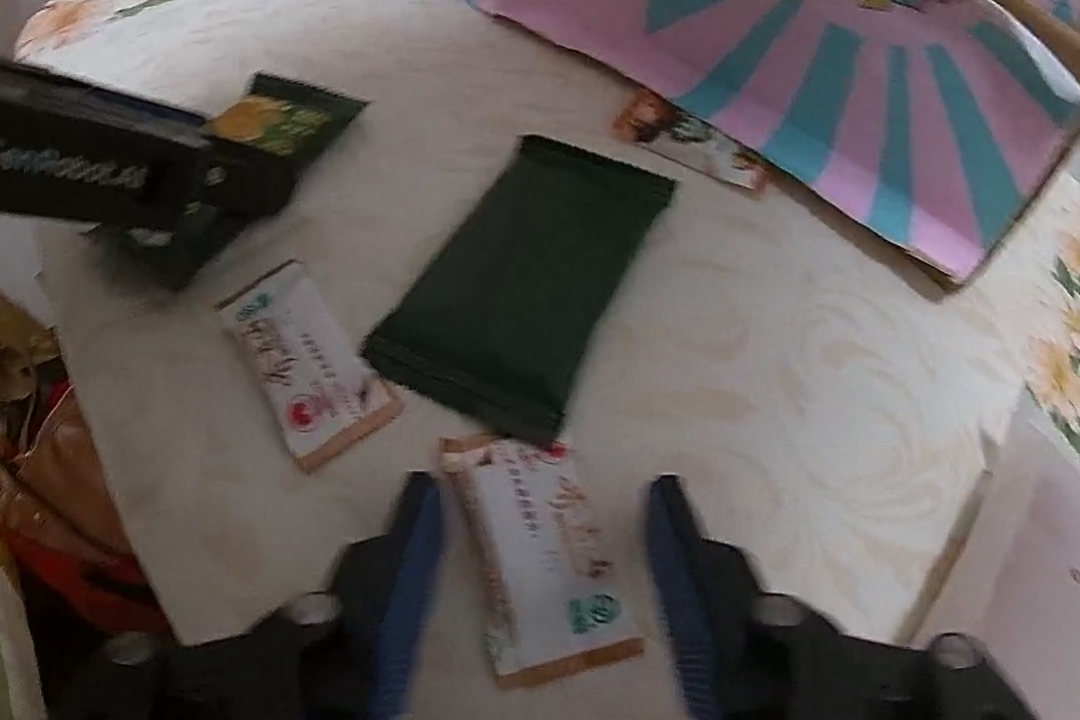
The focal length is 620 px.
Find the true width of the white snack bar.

Roughly 2.5 centimeters.

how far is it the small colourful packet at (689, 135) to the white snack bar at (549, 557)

Estimated: 14.8 centimeters.

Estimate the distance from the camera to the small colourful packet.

Looks like 19.9 centimeters.

